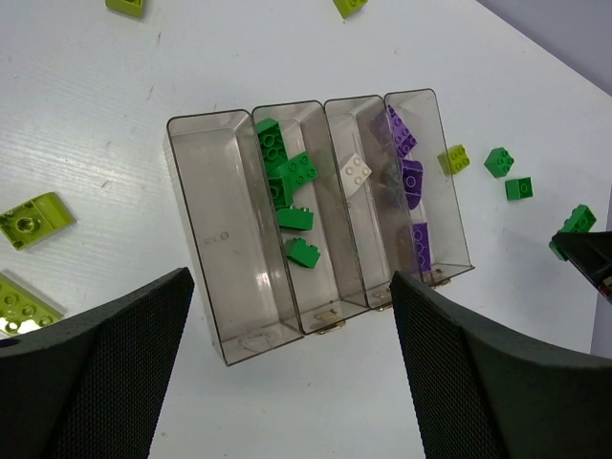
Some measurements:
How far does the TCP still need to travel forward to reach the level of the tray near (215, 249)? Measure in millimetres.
154
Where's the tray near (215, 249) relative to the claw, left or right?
left
